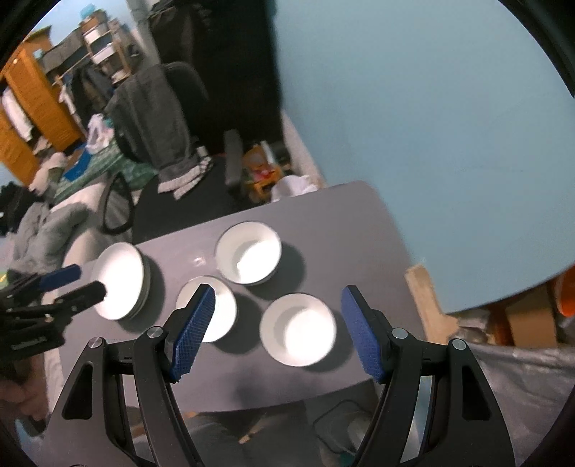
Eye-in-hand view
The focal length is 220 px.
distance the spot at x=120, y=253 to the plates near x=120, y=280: 2.5 inches.
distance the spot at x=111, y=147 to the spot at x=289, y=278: 66.7 inches.
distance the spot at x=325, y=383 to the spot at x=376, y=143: 17.2 inches.
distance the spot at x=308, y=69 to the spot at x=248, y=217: 18.6 inches.
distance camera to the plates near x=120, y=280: 15.9 inches.
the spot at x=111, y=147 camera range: 48.0 inches.
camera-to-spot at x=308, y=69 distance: 20.1 inches.
